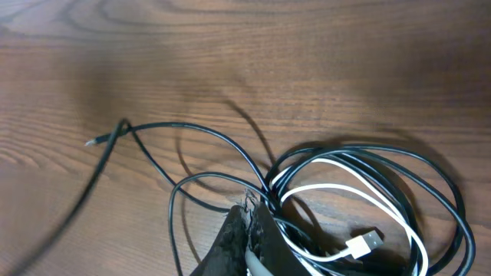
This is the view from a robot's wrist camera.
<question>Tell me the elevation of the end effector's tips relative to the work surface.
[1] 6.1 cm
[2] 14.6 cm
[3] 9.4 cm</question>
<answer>[2] 14.6 cm</answer>
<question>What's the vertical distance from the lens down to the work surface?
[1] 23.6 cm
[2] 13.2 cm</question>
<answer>[1] 23.6 cm</answer>
